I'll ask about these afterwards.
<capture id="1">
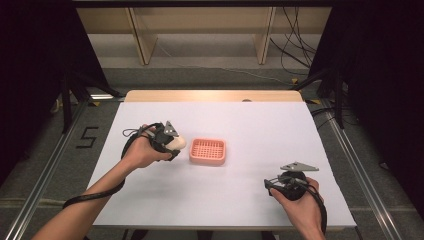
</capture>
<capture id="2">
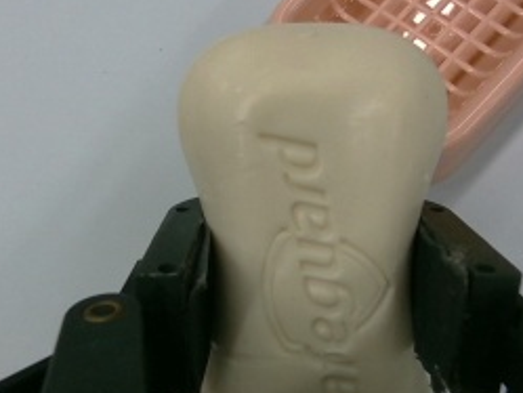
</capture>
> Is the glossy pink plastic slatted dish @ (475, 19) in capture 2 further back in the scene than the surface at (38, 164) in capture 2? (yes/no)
No
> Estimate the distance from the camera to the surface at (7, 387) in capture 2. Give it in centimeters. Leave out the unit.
6
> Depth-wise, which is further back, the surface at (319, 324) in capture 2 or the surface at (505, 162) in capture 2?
surface at (505, 162) in capture 2
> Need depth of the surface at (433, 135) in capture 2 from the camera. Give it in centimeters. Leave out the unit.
8
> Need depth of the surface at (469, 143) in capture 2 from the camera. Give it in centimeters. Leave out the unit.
16
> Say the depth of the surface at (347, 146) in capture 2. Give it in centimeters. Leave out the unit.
8
